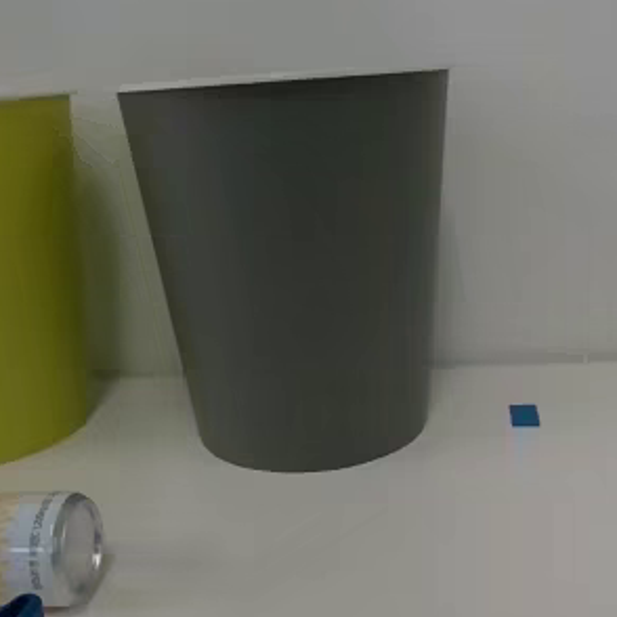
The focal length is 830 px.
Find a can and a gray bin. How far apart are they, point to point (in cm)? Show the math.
Can: pixel (59, 548), depth ≈ 36.7 cm
Gray bin: pixel (296, 265), depth ≈ 45.3 cm
Gap across the image ≈ 17.0 cm
Depth gap = 45.3 - 36.7 = 8.6 cm
Distance = √(gap across the image² + depth gap²) = √(17.0² + 8.6²) = 19.1 cm
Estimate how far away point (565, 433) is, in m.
0.535
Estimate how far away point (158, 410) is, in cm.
61.3
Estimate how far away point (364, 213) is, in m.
0.451
